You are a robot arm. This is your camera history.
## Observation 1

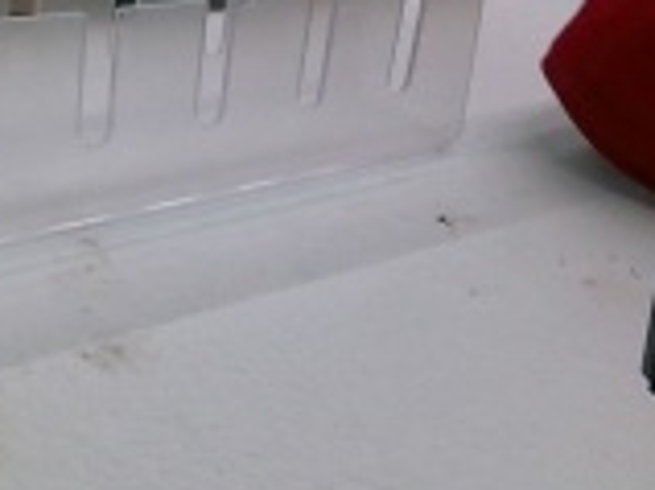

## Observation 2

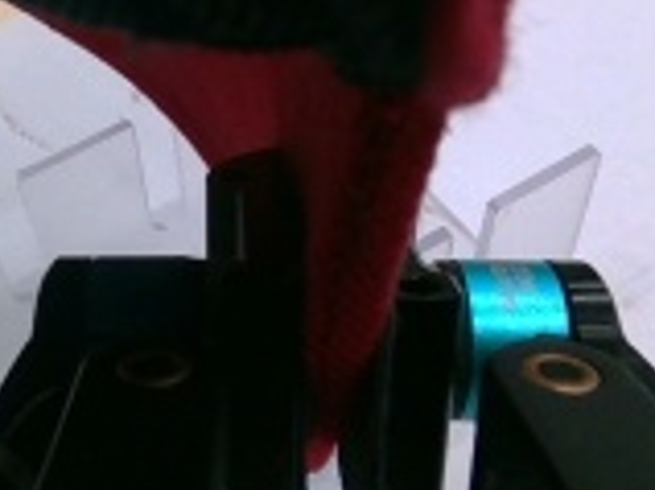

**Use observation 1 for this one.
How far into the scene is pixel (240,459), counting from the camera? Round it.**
20 cm

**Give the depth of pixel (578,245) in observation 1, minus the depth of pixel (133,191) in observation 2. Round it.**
8 cm

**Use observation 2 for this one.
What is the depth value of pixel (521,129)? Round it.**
28 cm

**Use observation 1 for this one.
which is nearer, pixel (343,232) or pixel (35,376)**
pixel (35,376)

